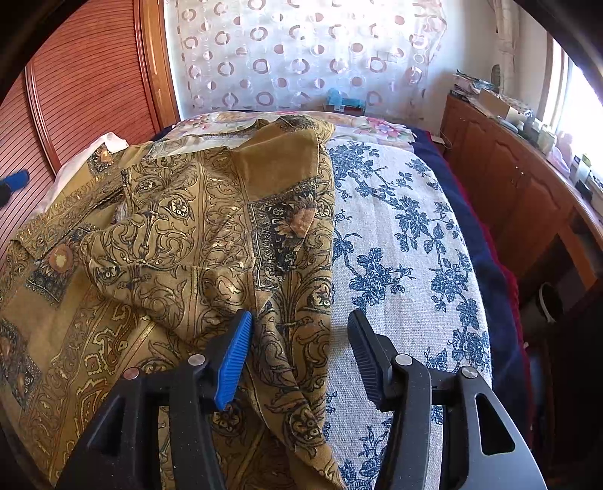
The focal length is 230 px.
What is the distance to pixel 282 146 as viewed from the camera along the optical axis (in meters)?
0.197

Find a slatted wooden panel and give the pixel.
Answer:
(86, 94)

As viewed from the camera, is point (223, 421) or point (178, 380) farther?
point (223, 421)

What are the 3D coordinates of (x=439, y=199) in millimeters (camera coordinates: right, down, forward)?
(137, -59, 200)

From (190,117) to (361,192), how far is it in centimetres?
233.0

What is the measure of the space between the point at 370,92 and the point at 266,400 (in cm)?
200.5

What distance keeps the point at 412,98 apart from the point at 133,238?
205.2 cm

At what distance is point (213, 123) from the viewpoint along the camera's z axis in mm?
1079

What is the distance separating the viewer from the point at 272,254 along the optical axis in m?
0.147

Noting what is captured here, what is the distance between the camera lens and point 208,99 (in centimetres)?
164.8

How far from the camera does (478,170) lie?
109.9 cm

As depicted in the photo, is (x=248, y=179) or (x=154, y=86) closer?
(x=248, y=179)

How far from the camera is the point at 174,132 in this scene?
100.6cm

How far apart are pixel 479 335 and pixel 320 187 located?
17.3 cm

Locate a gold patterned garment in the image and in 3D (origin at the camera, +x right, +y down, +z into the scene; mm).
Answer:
(188, 234), at (-76, -16, 146)

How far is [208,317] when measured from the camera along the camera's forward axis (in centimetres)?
11.9

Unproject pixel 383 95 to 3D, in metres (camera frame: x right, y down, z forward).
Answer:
(0.648, -1.280, 1.447)

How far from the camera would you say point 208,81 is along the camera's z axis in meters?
1.508

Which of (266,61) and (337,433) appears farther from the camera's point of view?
(266,61)
